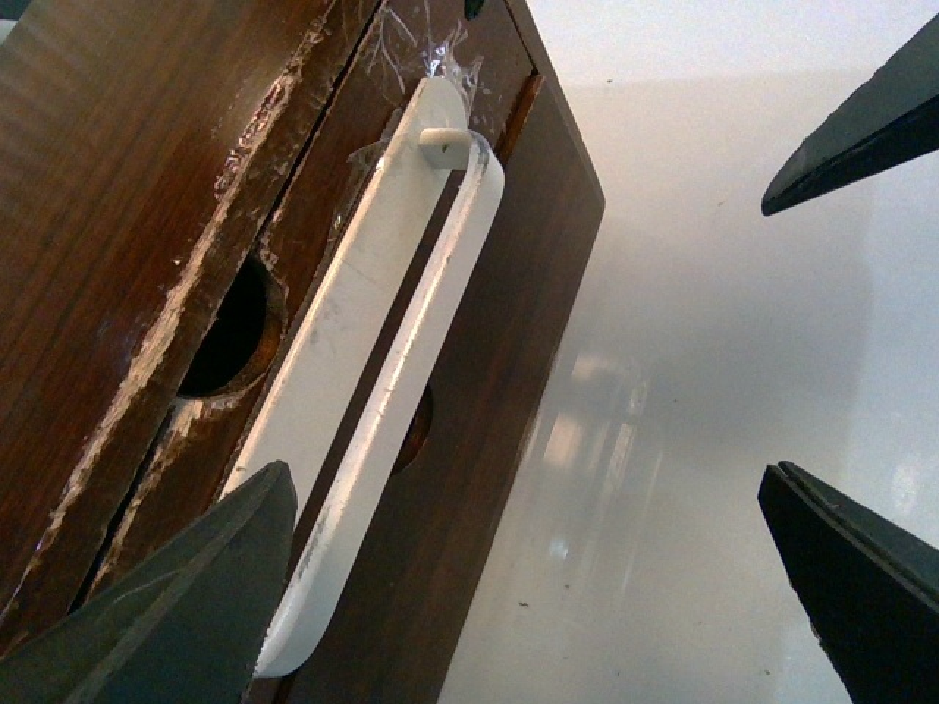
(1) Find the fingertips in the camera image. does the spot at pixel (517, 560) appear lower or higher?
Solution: lower
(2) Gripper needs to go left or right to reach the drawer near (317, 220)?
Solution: left
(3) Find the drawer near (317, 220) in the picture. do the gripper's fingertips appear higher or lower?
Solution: lower
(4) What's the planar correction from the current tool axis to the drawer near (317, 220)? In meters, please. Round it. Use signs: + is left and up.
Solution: [0.05, 0.02]
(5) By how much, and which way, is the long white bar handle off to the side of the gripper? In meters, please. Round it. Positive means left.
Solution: 0.03
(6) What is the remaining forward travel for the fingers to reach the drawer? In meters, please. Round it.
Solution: 0.09
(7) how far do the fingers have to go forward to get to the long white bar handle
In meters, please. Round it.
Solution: 0.06
